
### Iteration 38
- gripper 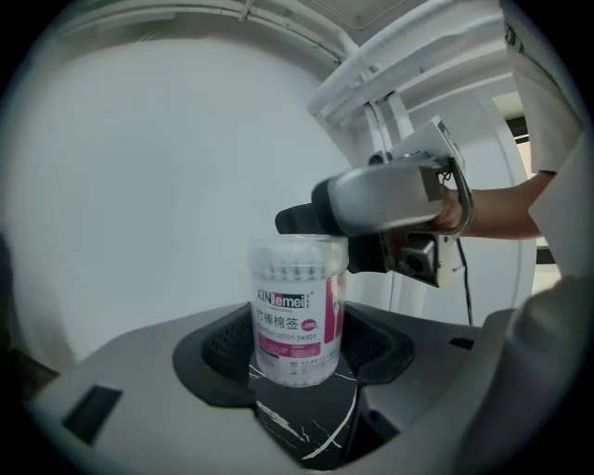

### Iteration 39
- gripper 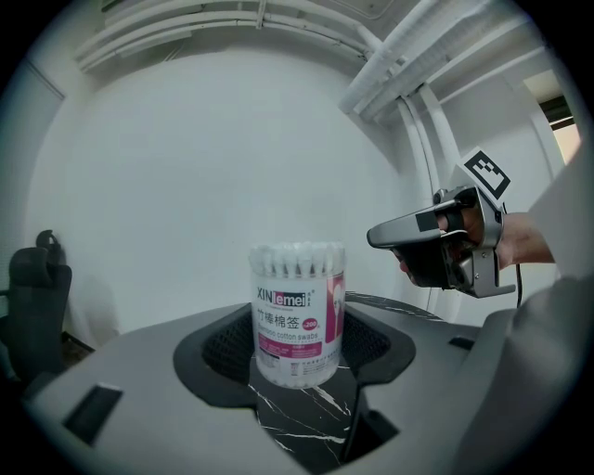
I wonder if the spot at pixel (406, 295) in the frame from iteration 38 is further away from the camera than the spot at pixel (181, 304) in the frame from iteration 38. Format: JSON {"result": true}
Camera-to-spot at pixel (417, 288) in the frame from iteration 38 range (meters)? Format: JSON {"result_m": 0.603}
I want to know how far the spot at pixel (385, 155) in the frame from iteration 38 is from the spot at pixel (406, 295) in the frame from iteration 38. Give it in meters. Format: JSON {"result_m": 0.868}
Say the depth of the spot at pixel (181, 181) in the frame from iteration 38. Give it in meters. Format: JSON {"result_m": 0.509}
